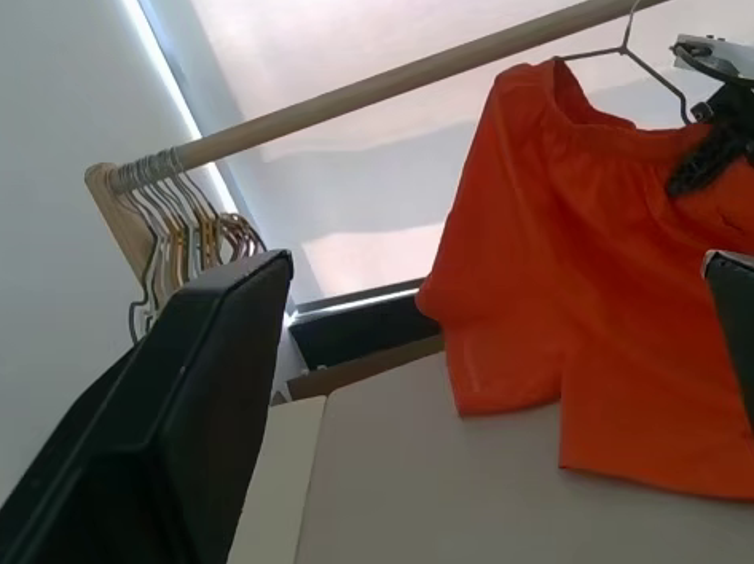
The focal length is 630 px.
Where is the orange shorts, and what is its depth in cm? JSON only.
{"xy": [563, 290], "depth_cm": 57.4}
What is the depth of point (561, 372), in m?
0.56
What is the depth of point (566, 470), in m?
0.49
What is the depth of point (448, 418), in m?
0.60
